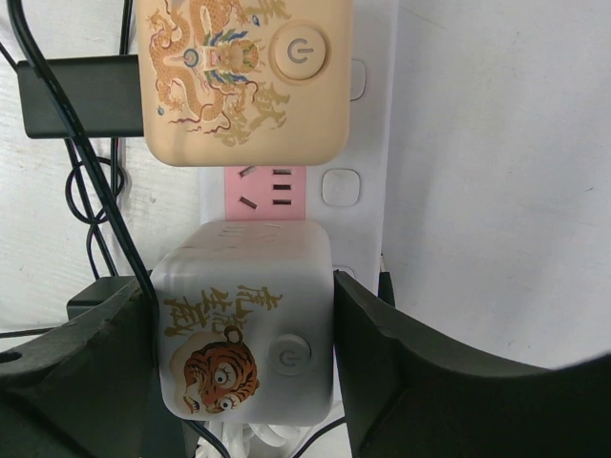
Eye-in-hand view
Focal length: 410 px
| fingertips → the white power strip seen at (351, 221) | 5 centimetres |
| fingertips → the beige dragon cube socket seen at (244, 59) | 8 centimetres |
